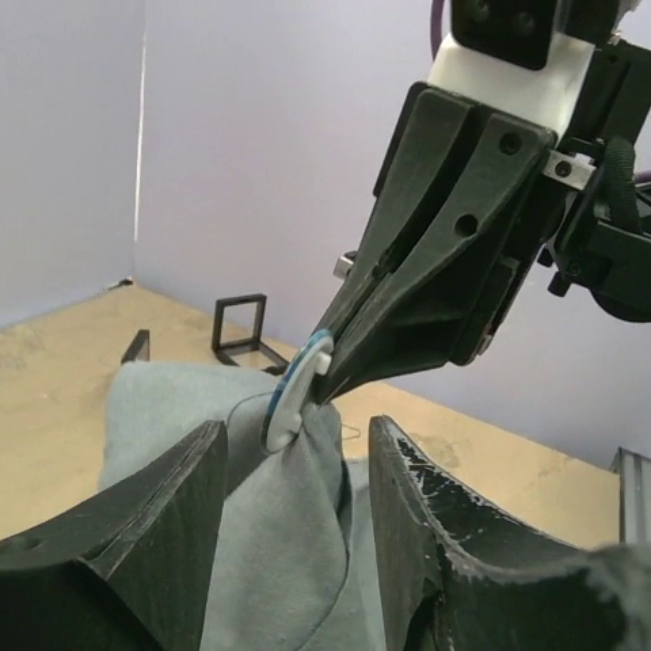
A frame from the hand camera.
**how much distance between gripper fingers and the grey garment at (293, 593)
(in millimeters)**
71 mm

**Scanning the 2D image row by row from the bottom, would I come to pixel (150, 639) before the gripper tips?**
yes

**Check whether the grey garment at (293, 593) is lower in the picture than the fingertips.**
yes

